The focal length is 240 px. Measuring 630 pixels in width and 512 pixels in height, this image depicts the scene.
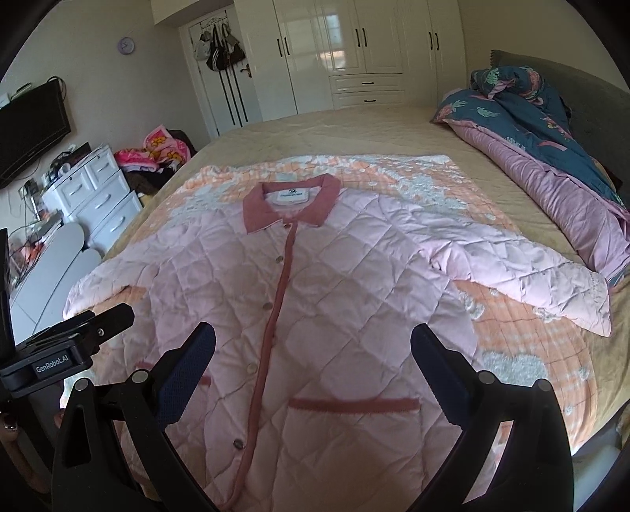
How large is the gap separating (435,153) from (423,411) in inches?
33.40

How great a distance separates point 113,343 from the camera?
303 millimetres

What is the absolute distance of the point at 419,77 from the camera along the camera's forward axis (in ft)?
6.240

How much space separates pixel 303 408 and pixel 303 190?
1.583 feet

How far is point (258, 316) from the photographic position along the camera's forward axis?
1.116ft

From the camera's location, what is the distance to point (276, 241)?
17.66 inches

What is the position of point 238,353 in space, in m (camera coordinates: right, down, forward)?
(-0.101, 0.126, 0.295)

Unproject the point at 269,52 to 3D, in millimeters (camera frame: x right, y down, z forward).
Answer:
(-467, -2171, 1825)

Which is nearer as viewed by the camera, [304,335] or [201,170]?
[304,335]

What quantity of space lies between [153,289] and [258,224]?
0.264 metres

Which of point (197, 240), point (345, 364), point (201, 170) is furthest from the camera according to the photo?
point (201, 170)

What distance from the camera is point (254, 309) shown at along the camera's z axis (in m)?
0.351

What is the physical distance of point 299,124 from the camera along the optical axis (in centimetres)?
128.6

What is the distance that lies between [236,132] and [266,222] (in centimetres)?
132.2

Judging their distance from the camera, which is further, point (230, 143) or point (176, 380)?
point (230, 143)

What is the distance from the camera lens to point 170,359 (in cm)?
7.4

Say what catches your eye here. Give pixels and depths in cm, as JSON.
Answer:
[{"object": "tan bedspread", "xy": [335, 130], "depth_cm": 107.5}, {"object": "pink quilted jacket", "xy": [315, 295], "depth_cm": 35.1}]

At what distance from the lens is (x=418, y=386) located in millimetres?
219
